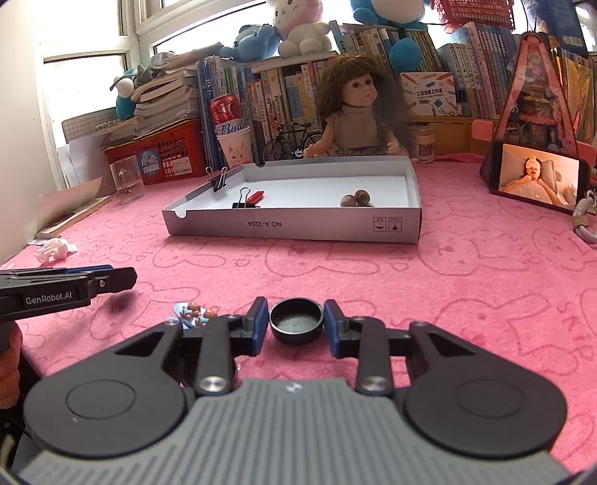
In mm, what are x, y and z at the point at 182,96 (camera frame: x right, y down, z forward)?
(-280, -350, 585)

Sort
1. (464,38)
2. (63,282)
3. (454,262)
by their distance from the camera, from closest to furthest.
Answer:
(63,282)
(454,262)
(464,38)

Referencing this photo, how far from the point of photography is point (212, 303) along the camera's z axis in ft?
0.68

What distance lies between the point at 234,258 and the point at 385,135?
36.8cm

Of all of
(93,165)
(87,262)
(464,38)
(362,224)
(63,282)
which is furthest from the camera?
(93,165)

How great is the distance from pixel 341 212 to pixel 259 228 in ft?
0.29

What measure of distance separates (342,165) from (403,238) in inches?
9.60

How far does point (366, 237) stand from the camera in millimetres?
254

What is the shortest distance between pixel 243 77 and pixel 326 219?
0.52m

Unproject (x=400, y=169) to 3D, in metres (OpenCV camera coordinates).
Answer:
(0.171, -0.111, 0.421)

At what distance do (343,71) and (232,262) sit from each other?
0.38 m

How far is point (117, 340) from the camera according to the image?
0.18 metres

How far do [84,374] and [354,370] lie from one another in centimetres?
13.0

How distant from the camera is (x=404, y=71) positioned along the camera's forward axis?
18.89 inches

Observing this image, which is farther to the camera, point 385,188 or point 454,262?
point 385,188

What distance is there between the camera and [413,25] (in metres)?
0.48

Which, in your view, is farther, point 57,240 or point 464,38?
point 464,38

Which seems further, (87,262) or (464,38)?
(464,38)

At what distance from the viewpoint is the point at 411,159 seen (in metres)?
0.50

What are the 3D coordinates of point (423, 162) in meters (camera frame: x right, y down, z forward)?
(0.250, -0.148, 0.490)

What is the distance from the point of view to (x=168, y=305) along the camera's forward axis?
0.689ft

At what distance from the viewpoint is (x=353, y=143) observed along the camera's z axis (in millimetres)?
499

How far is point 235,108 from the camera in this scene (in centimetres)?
55.0
